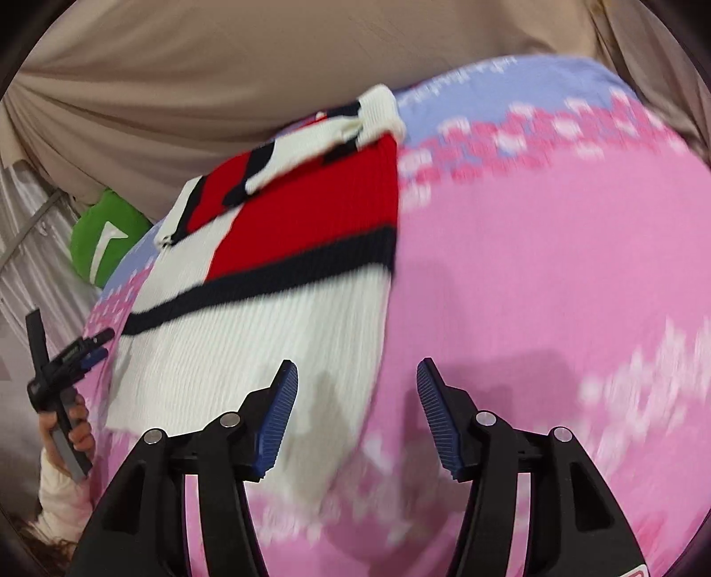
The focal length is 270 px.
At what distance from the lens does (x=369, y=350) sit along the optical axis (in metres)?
0.14

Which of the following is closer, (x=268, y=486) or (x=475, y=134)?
(x=268, y=486)

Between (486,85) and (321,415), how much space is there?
0.36 meters

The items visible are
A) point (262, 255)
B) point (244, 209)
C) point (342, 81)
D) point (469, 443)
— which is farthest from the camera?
point (342, 81)

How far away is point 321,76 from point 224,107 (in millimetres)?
196

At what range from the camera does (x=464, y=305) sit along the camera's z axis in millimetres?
125

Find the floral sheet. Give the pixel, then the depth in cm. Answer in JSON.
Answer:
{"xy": [556, 289], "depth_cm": 10.0}

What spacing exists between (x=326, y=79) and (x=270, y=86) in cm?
10.0

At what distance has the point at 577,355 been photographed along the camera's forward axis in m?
0.08

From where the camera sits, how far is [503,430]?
0.06 meters

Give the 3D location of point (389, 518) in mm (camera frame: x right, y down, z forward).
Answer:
(15, 98, 88)

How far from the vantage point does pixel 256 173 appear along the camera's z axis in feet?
1.06

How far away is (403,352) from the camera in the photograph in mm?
131

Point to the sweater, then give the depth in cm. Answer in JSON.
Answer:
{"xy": [267, 284], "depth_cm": 19.9}

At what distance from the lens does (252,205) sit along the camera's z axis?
0.29m

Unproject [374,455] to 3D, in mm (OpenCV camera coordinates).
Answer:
(9, 74, 109)

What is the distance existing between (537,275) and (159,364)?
12.12 inches

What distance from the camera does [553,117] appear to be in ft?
0.54

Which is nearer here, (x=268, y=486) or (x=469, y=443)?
(x=469, y=443)
